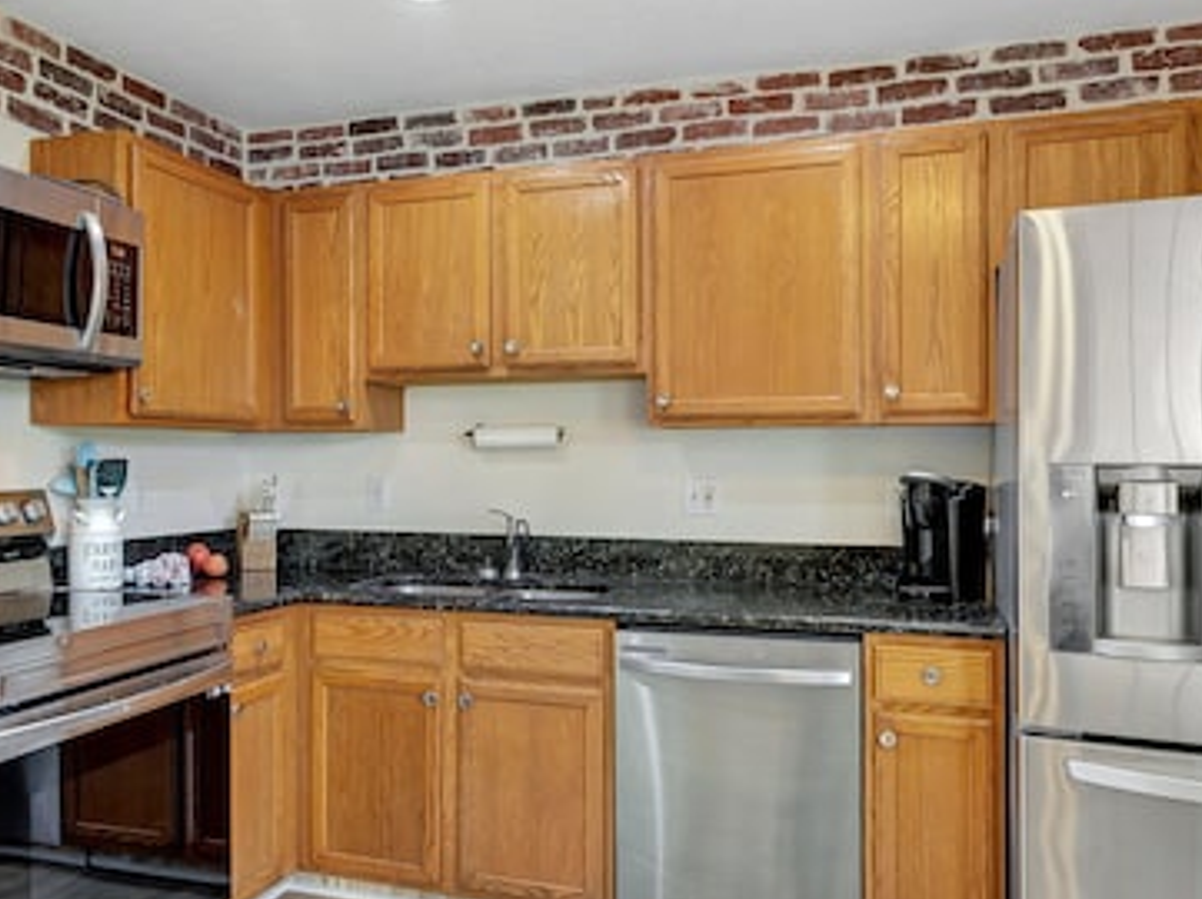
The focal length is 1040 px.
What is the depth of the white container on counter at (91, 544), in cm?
282.4
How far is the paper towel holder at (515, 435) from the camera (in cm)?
344.1
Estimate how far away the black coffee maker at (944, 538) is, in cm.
283.4
